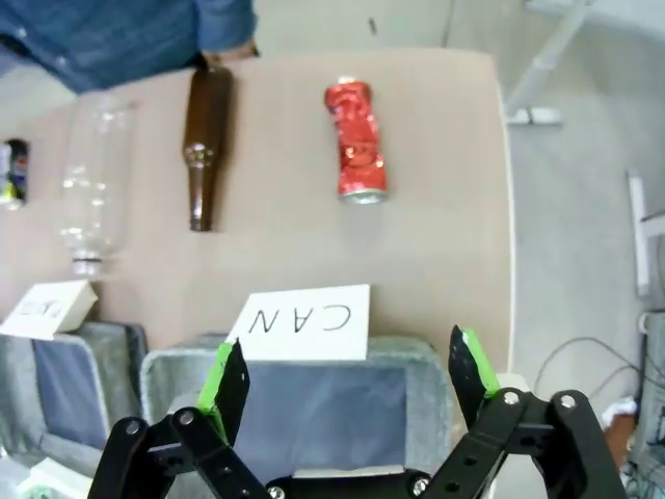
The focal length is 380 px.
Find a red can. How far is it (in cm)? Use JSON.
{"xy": [355, 141], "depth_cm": 36.9}
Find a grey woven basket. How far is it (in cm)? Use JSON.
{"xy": [411, 350], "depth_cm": 30.1}
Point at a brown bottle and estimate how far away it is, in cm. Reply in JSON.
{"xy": [206, 146], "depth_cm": 38.5}
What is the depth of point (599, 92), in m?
1.176
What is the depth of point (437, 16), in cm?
125.3
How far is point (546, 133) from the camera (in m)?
1.206
